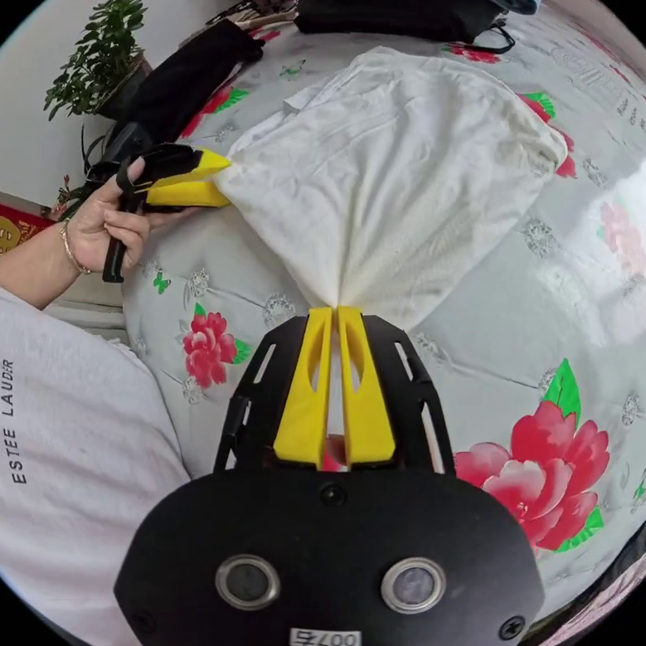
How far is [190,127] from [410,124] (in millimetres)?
412

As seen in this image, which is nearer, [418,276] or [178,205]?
[418,276]

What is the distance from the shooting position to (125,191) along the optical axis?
16.9 centimetres

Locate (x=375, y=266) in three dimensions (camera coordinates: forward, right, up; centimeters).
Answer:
(16.2, 3.8, 4.0)

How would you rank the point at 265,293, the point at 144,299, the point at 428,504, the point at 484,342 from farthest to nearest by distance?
the point at 144,299, the point at 265,293, the point at 484,342, the point at 428,504

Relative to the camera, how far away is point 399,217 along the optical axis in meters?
0.161

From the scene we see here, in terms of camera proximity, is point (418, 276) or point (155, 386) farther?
point (155, 386)

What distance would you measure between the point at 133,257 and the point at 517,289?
360 millimetres

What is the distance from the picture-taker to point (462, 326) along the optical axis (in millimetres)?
140

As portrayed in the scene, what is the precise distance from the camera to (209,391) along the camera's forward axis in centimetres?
22.0

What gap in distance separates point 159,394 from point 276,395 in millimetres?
263

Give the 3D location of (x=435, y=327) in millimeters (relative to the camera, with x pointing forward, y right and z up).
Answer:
(147, 76, -4)

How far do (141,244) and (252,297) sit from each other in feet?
0.507

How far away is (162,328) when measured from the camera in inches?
9.90

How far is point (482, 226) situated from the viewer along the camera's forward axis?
144 millimetres

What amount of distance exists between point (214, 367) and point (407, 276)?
0.647 feet

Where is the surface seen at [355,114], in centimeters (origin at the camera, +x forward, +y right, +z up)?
(18.2, 3.4, 21.3)

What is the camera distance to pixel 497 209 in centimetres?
14.0

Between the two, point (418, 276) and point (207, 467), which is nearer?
point (418, 276)

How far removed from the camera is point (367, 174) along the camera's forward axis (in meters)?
0.171

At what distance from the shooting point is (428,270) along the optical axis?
0.513 ft

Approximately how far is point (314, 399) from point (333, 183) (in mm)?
178

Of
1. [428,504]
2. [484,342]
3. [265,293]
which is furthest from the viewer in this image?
[265,293]
